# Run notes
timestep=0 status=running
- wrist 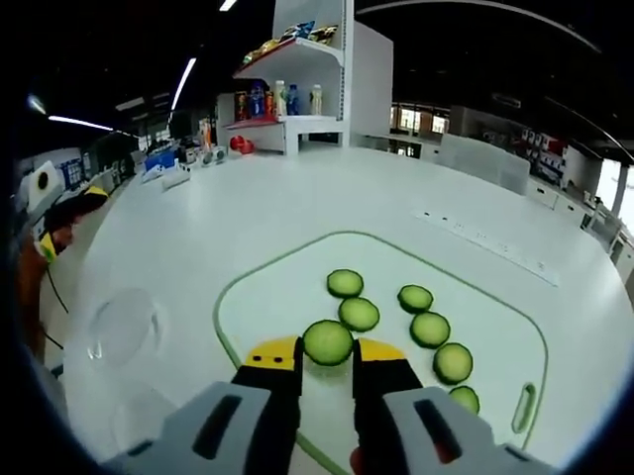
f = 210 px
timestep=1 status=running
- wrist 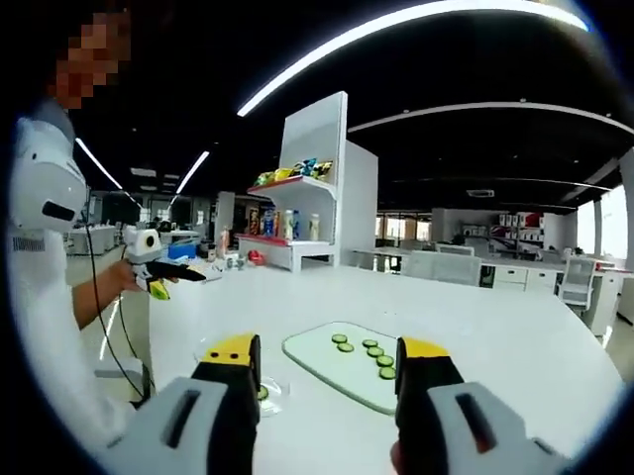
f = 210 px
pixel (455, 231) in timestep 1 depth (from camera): 514.7 centimetres
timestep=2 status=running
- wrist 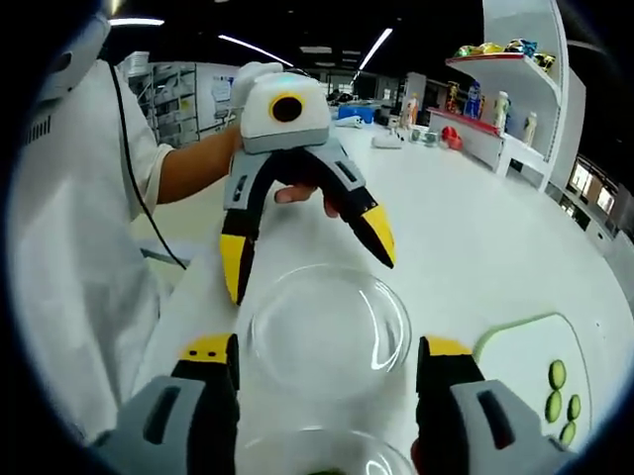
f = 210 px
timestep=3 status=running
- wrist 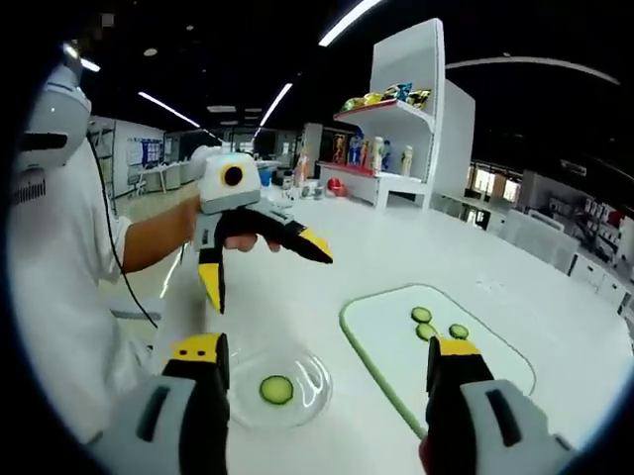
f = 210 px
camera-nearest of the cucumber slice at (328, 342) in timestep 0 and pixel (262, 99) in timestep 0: the cucumber slice at (328, 342) in timestep 0
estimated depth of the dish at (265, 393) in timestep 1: 22.0 centimetres
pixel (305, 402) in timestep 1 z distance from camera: 21.6 centimetres
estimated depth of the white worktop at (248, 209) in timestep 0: 33.7 centimetres
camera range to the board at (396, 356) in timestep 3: 20.5 centimetres
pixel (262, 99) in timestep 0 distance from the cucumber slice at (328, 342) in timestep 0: 111.2 centimetres
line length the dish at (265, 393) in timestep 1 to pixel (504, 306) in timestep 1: 79.4 centimetres
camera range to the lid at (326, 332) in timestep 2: 13.8 centimetres
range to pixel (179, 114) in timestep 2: 293.4 centimetres
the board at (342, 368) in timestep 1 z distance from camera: 30.0 centimetres
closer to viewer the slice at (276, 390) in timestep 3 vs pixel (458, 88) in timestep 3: the slice at (276, 390) in timestep 3
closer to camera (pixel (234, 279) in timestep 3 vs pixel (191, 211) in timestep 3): pixel (191, 211) in timestep 3
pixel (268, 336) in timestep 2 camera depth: 13.2 centimetres
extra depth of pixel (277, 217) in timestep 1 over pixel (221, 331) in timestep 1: 113.8 centimetres
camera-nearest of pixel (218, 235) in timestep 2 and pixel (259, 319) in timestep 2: pixel (259, 319) in timestep 2
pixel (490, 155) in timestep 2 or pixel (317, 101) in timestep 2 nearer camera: pixel (317, 101) in timestep 2
